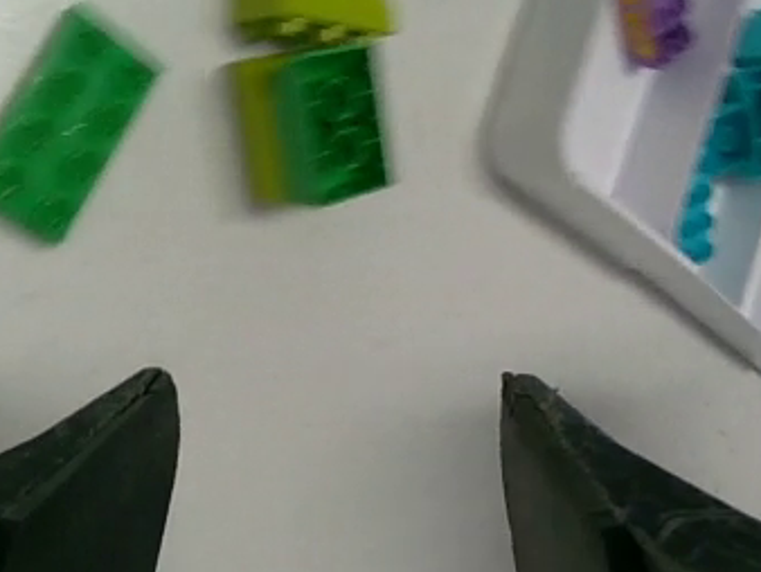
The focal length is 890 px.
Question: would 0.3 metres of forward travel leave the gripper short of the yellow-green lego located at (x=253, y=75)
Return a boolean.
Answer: False

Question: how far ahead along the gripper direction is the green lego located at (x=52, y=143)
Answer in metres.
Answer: 0.111 metres

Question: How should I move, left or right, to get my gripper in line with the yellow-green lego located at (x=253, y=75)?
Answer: Left

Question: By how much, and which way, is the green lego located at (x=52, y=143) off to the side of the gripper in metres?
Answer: Left 0.086 metres

